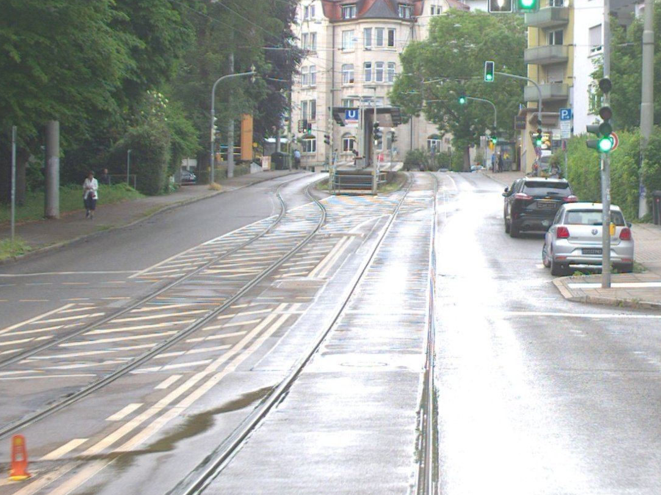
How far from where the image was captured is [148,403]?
750 inches

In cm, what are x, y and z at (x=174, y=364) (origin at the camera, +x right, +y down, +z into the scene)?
(-176, 132, 2381)

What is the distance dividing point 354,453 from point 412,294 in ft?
68.3

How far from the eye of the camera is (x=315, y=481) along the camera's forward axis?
43.8 ft

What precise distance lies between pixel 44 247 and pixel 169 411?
32.6 metres

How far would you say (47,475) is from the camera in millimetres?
13554

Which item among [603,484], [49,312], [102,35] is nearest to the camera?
[603,484]

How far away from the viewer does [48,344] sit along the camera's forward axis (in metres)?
26.4

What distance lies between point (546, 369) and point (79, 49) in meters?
38.0

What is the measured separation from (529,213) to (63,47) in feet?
43.9

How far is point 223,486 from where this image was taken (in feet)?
42.7

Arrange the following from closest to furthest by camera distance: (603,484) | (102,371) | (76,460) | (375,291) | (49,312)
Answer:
(603,484)
(76,460)
(102,371)
(49,312)
(375,291)

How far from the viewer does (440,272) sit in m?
41.3

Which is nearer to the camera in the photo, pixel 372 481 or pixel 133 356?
pixel 372 481

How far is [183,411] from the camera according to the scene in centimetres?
1835

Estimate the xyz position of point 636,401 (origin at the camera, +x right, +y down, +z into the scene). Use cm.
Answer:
(287, 144, 1953)

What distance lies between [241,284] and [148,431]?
21390 millimetres

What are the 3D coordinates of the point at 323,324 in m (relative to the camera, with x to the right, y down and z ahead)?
(-0.09, 1.09, 29.82)

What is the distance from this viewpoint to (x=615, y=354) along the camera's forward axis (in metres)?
25.2

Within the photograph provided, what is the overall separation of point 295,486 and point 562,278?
2711 centimetres

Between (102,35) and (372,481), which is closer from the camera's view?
(372,481)

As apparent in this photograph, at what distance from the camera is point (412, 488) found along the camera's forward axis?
1320cm

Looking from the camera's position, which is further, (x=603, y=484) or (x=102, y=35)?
(x=102, y=35)
